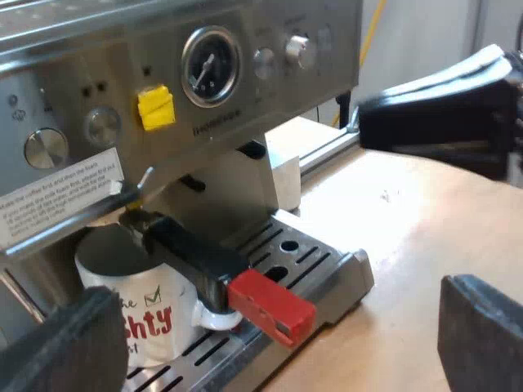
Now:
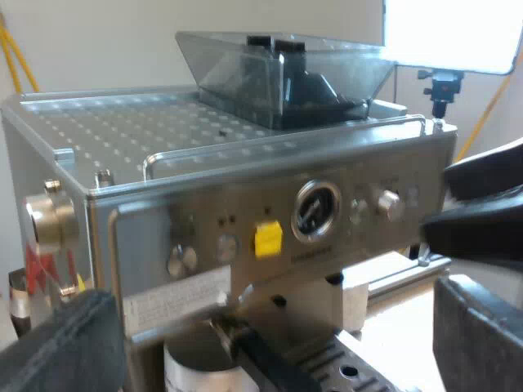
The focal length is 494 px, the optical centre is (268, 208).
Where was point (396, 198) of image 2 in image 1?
[306, 42]
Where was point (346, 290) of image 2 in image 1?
[276, 169]
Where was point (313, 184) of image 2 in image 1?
[201, 32]
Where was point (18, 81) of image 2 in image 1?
out of view
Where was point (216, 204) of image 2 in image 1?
[73, 69]
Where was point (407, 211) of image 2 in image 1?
[320, 56]
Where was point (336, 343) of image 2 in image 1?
[273, 222]
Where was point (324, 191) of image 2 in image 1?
[217, 41]
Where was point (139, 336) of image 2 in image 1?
[17, 249]
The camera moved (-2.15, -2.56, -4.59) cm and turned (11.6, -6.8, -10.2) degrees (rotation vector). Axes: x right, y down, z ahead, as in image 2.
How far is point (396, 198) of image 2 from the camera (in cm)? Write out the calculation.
In image 1: (306, 42)
Lens distortion: small
Corrected for the turn = (306, 42) rotated by (-11.6, 6.8, 10.2) degrees = (382, 159)
Disparity in y = 159 - 198 = -39 px
Pixels from centre = 159 - 208 = -49 px
Depth = (focal length · move down - pixels from centre · move ahead) / disparity = (494 · (-2.56) - (-49) · (-4.59)) / (-39) = (-1264.64 - 224.91) / (-39) = -1489.55 / (-39) = 38.2 cm
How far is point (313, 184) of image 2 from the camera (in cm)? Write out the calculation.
In image 1: (201, 32)
Lens distortion: small
Corrected for the turn = (201, 32) rotated by (-11.6, 6.8, 10.2) degrees = (284, 135)
Disparity in y = 135 - 184 = -49 px
Pixels from centre = 135 - 208 = -73 px
Depth = (focal length · move down - pixels from centre · move ahead) / disparity = (494 · (-2.56) - (-73) · (-4.59)) / (-49) = (-1264.64 - 335.07) / (-49) = -1599.71 / (-49) = 32.6 cm
